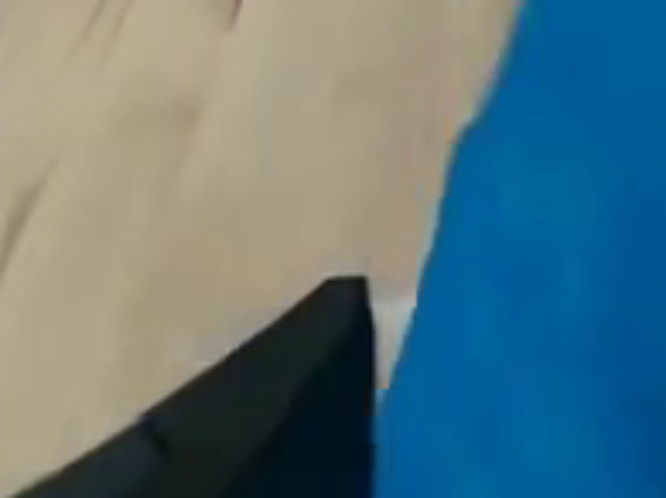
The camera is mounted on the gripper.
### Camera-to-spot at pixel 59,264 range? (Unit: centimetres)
roughly 35.6 cm

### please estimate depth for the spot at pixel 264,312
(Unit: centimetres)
roughly 33.4 cm

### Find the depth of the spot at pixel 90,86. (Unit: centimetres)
roughly 40.8 cm

